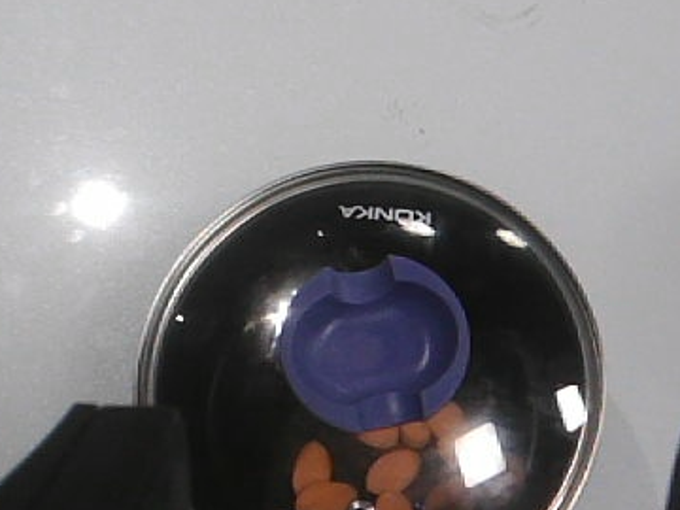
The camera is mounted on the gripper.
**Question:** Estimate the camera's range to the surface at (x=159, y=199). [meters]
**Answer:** About 0.464 m.

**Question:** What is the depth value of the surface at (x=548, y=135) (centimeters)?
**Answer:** About 46.7 cm.

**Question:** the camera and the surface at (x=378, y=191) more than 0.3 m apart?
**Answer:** Yes.

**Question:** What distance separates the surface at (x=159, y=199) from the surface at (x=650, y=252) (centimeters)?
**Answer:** About 24.2 cm.

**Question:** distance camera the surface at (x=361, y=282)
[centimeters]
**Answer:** About 31.1 cm.

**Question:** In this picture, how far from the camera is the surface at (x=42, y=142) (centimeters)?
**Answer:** About 47.6 cm.

